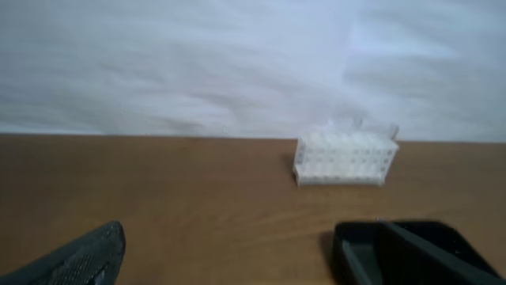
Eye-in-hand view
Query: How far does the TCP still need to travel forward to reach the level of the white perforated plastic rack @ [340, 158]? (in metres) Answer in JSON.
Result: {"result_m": 0.351}
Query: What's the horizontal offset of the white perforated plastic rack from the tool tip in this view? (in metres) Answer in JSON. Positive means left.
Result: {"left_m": -0.163}
